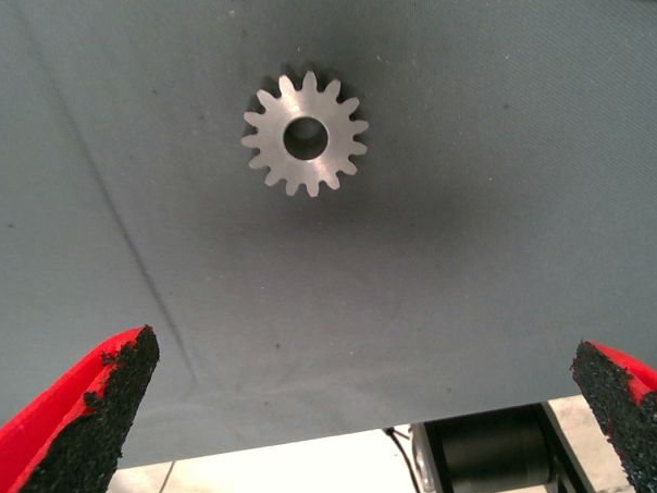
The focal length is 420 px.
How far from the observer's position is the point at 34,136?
156mm

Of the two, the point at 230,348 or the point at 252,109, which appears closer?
the point at 252,109

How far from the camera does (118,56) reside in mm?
144

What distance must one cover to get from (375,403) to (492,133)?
164 mm

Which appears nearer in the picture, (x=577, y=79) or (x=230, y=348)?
(x=577, y=79)

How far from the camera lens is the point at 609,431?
0.084m

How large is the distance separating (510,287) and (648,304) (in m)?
0.082

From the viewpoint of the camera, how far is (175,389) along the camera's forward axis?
230 millimetres

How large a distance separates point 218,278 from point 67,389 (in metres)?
0.125

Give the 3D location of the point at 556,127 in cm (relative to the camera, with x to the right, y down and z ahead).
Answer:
(9.2, -4.8, 17.0)

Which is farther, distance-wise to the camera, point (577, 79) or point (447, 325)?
point (447, 325)

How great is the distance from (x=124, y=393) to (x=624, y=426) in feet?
0.309

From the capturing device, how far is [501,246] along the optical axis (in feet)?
0.650

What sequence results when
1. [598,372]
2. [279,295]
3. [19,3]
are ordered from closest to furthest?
[598,372] < [19,3] < [279,295]

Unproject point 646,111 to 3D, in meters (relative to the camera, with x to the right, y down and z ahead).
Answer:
(0.128, -0.054, 0.169)

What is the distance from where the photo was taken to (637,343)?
0.239 meters

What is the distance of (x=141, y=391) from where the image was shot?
8.8cm

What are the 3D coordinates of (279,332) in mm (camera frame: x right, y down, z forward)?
(-25, 44, 215)

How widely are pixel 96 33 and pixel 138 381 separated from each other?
120 millimetres

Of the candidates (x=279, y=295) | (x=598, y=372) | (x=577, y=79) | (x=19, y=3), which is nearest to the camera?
(x=598, y=372)

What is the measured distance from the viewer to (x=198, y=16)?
0.460 feet

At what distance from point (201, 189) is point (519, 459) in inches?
20.32

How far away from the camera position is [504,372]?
24.4 cm
